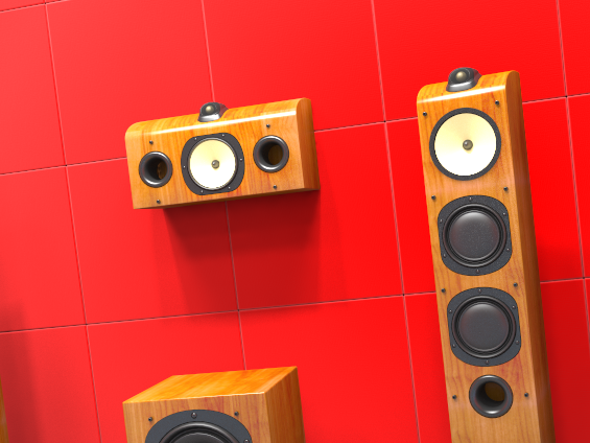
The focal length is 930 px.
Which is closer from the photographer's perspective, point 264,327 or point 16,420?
point 264,327

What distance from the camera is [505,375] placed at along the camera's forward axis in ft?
6.86

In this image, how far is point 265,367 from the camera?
2763mm

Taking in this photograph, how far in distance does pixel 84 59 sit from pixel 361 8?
86cm

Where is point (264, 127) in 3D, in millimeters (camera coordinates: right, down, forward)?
(-82, -250, 2509)

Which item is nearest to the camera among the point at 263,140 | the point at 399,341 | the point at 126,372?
the point at 263,140

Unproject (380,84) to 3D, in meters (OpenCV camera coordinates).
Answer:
(0.24, -0.39, 2.67)

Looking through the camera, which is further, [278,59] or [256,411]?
[278,59]

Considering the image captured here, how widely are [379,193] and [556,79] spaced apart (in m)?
0.57

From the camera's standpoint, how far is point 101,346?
113 inches

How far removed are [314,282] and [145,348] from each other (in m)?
0.57

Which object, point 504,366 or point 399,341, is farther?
point 399,341

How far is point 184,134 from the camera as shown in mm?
2559

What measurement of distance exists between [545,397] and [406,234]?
2.19ft

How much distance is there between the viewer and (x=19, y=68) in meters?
2.91

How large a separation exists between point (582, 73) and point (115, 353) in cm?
160

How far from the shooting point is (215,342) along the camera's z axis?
2796mm

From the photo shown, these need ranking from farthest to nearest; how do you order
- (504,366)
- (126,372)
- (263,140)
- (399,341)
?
(126,372) → (399,341) → (263,140) → (504,366)

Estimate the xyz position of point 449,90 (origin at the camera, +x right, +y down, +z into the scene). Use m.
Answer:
(0.35, -0.30, 2.13)

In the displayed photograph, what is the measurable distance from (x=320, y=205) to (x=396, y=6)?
1.96ft

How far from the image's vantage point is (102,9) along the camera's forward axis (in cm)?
285

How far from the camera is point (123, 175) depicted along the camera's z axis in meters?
2.85

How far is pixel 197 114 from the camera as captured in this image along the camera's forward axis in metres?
2.63
